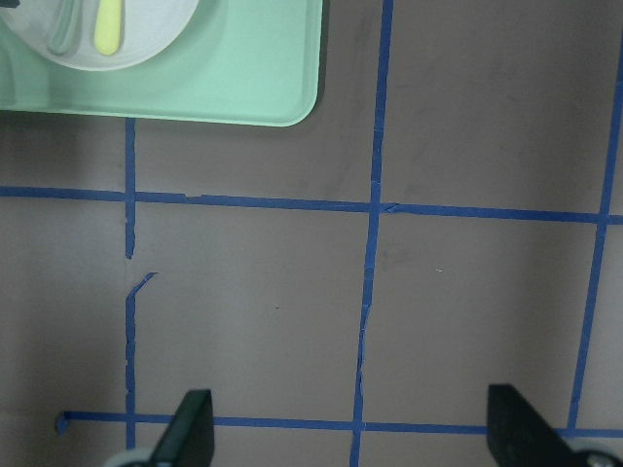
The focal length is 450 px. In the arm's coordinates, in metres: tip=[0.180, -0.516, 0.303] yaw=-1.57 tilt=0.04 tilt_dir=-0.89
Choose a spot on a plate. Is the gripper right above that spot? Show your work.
Plate: at (152, 21)
Going straight down, the gripper lands at: (319, 268)
Error right in the picture ≈ -0.152 m
Error up in the picture ≈ 0.239 m
Picture right, in the arm's axes = (cos(yaw), sin(yaw)) = (cos(-1.57), sin(-1.57)) = (0.001, -1.000)
Picture up, in the arm's axes = (-sin(yaw), cos(yaw)) = (1.000, 0.001)
Move = error right × picture right + error up × picture up = -0.152 × (0.001, -1.000) + 0.239 × (1.000, 0.001) = (0.239, 0.152) m
Goal = tip + move = (0.180, -0.516) + (0.239, 0.152) = (0.419, -0.364) m
Length of the move = √(0.239² + 0.152²) = 0.283 m
Lined up (within 0.02 m)? 0.283 ≥ 0.02, so no
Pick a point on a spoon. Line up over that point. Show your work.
Spoon: at (109, 19)
Going straight down, the gripper lands at: (319, 268)
Error right in the picture ≈ -0.190 m
Error up in the picture ≈ 0.240 m
Picture right, in the arm's axes = (cos(yaw), sin(yaw)) = (cos(-1.57), sin(-1.57)) = (0.001, -1.000)
Picture up, in the arm's axes = (-sin(yaw), cos(yaw)) = (1.000, 0.001)
Move = error right × picture right + error up × picture up = -0.190 × (0.001, -1.000) + 0.240 × (1.000, 0.001) = (0.240, 0.190) m
Goal = tip + move = (0.180, -0.516) + (0.240, 0.190) = (0.420, -0.326) m
Length of the move = √(0.240² + 0.190²) = 0.306 m
Lined up already (within 0.02 m)? 0.306 ≥ 0.02, so no
